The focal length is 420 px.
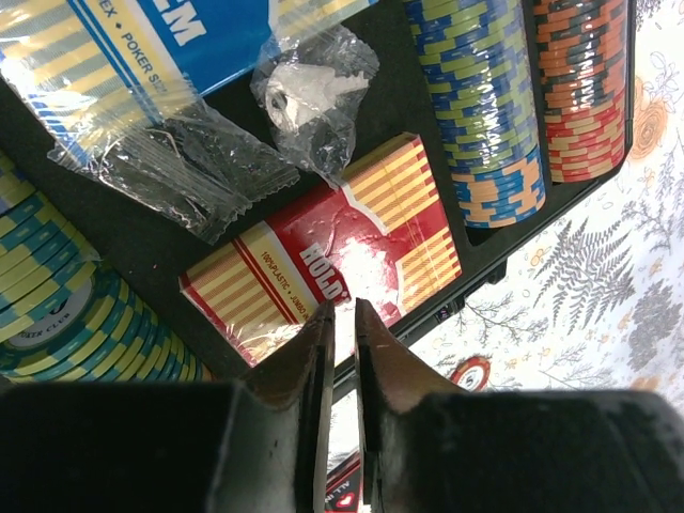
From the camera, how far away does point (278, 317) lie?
0.464 feet

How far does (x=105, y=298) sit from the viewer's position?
0.373 ft

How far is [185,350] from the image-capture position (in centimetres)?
13.8

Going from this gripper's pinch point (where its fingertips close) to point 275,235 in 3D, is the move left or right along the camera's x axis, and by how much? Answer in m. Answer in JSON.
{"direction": "left", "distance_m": 0.021}

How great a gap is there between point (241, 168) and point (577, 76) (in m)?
0.133

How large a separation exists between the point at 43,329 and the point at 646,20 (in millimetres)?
343

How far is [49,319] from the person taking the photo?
0.354 ft

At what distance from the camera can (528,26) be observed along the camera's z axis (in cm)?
15.1

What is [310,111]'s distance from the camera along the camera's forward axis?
121mm

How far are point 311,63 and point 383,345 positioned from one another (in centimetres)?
7.9

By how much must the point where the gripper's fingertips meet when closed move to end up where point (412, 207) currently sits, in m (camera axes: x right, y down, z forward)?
(0.025, -0.037, 0.000)

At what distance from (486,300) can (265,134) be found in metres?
0.220

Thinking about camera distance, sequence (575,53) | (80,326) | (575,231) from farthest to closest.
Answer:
1. (575,231)
2. (575,53)
3. (80,326)

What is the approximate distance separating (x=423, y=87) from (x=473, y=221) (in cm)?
6.0

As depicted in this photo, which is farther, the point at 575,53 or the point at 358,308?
the point at 575,53

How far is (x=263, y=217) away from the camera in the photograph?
0.438ft

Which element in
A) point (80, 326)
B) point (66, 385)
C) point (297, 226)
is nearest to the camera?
point (66, 385)

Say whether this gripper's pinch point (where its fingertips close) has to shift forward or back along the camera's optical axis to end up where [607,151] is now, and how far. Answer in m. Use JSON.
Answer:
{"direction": "forward", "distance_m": 0.029}

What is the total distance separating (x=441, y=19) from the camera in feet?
0.410

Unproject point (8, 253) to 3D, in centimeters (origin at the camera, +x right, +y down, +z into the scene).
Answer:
(-7.7, -0.1, 9.4)

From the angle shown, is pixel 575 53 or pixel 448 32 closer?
pixel 448 32

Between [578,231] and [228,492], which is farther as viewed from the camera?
[578,231]

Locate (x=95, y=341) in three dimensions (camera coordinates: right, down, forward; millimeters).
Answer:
(-68, 22, 111)

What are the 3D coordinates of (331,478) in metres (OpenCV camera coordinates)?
(-0.011, 0.153, 0.288)

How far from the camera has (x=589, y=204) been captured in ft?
0.998

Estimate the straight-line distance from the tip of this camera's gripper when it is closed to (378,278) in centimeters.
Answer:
1.9

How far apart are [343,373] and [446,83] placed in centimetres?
11.9
